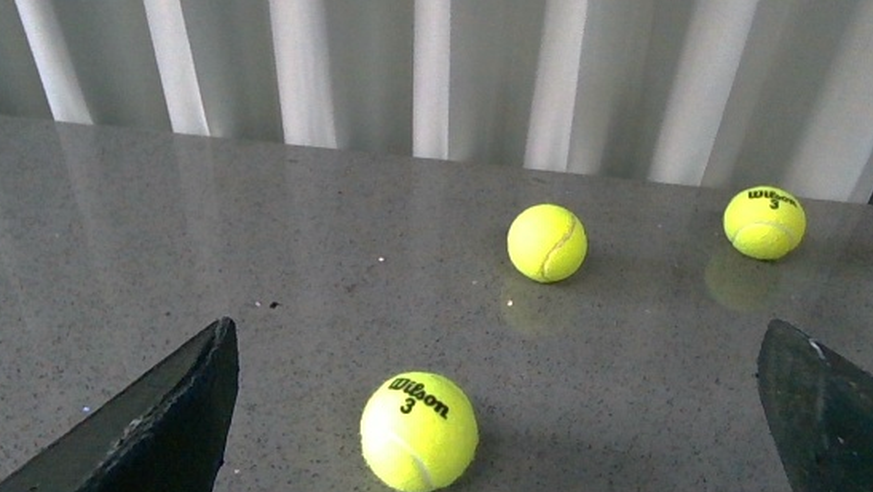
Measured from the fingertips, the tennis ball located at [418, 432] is 10 inches away.
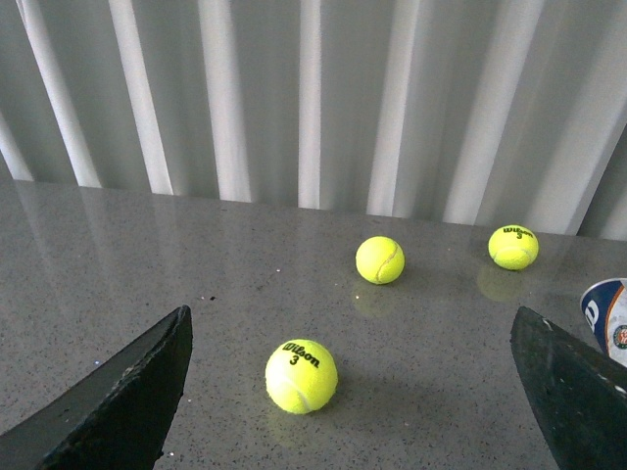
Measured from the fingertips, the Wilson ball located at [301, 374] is 10 inches away.
